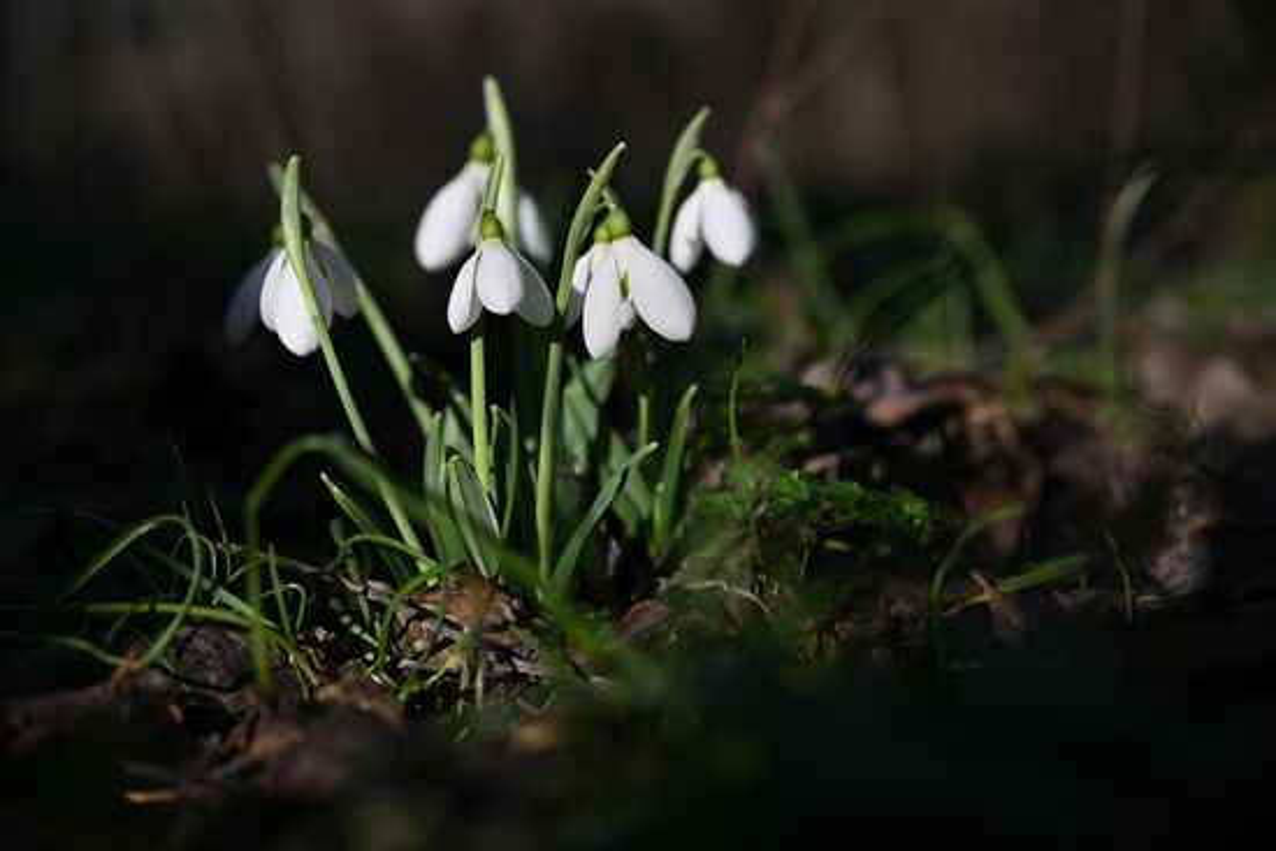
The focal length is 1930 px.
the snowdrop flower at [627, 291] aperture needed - 3cm
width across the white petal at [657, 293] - 1cm
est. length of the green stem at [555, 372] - 9cm
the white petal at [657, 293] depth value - 39cm
